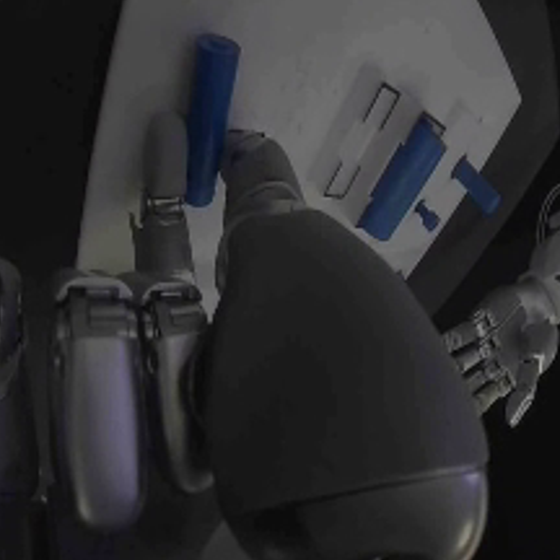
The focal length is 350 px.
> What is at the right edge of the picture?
It is another robotic hand with jointed fingers.
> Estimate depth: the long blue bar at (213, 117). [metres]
About 0.109 m.
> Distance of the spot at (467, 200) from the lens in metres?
It's 0.394 m away.
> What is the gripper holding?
It is holding a blue cylinder between its finger and thumb.
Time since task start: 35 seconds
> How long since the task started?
It has been 35 seconds since the task started.
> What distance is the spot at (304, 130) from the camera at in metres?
I'd estimate 0.159 m.
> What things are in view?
Two robot hands, a white board, a blue cylinder, other blue pieces and black outlines are in view.
